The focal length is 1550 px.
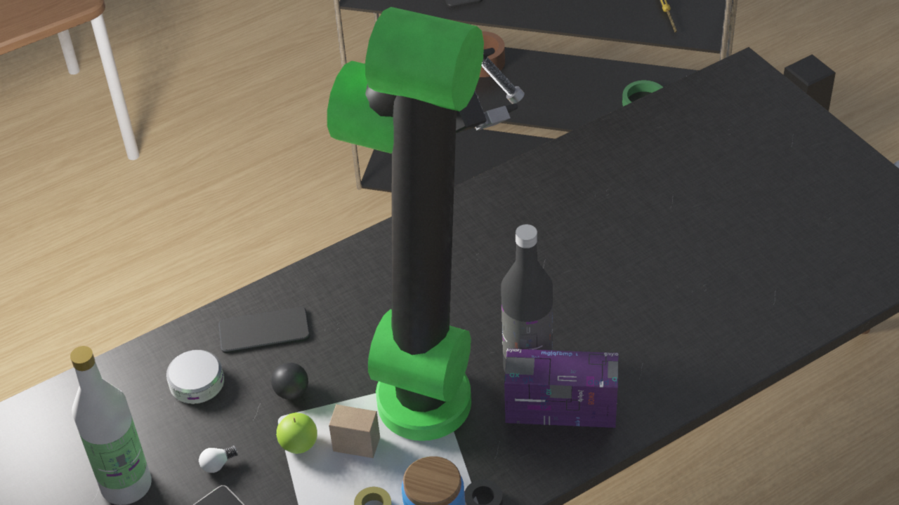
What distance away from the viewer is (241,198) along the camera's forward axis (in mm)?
3612

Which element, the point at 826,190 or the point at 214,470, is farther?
the point at 826,190

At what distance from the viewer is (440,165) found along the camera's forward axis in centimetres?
203.1

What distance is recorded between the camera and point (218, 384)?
238.2 cm

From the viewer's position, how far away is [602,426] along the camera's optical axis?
2320 mm

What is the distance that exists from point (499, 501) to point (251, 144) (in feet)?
5.682

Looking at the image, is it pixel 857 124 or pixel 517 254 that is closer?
pixel 517 254

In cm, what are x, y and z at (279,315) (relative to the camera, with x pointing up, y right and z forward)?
(-10.2, -27.3, 248.9)

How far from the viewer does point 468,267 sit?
8.379 feet

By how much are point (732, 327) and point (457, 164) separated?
52.03 inches

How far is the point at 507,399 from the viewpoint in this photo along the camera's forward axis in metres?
2.291

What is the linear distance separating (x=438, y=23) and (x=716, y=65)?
106.5cm

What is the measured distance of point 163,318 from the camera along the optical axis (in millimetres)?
3370

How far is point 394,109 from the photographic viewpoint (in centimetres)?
200.1

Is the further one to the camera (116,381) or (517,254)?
(116,381)

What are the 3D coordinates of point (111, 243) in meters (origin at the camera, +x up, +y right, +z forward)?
(0.022, -0.770, 3.533)

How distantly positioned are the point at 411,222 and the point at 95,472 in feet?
1.956

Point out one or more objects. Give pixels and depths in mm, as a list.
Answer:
- bulb [215,458]: 2274 mm
